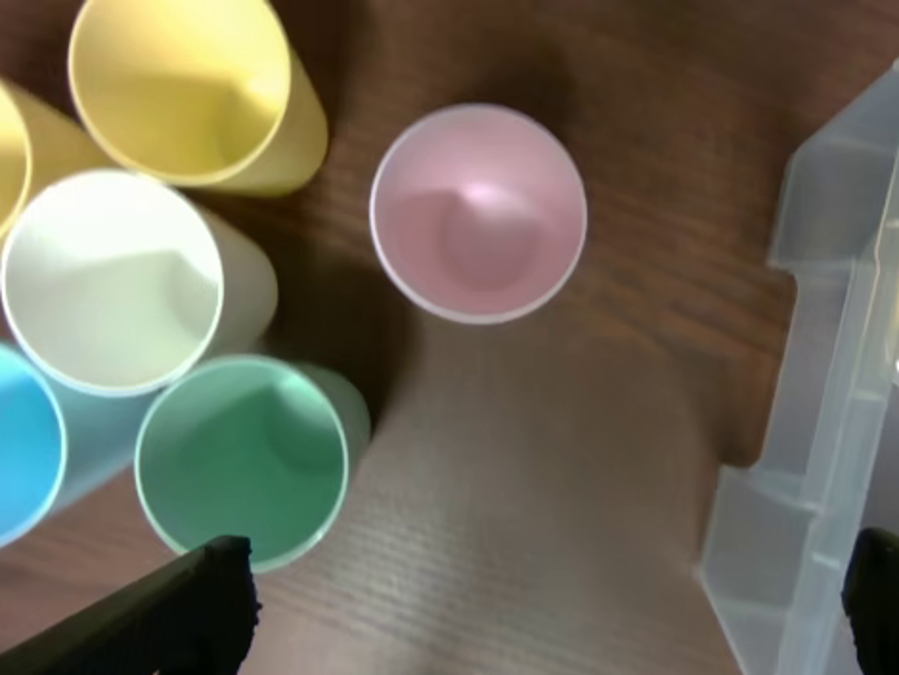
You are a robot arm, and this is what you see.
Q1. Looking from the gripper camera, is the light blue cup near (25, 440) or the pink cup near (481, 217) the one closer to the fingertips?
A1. the pink cup

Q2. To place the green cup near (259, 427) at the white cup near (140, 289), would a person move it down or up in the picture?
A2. up

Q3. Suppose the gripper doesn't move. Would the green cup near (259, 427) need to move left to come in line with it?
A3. no

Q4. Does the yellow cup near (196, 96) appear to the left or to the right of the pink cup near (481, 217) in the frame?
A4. left

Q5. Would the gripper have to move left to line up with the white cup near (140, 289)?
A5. yes

